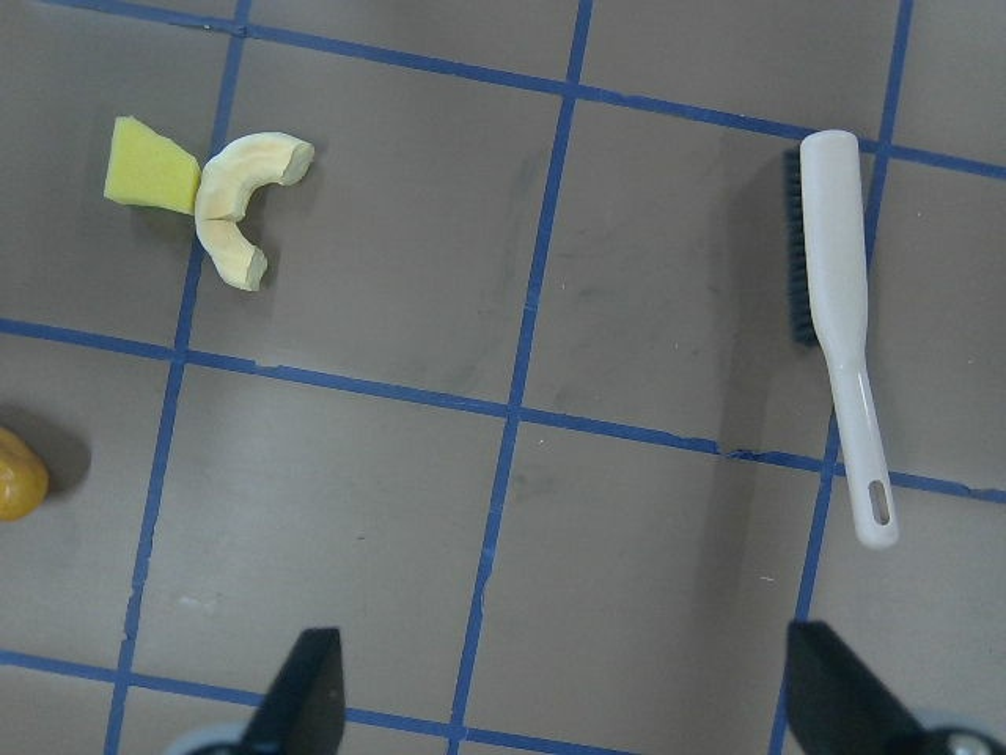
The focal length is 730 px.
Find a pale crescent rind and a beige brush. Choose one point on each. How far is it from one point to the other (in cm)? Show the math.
Pale crescent rind: at (244, 197), depth ~ 51.0 cm
Beige brush: at (841, 316), depth ~ 49.3 cm
Offset in the image plane ~ 42.0 cm
Depth offset = 51.0 - 49.3 = 1.7 cm
Straight-line distance = sqrt(offset in the image plane**2 + depth offset**2) = sqrt(42.0**2 + 1.7**2) = 42.0 cm
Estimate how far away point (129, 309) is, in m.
0.526
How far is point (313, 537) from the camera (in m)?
0.532
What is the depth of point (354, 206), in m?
0.529
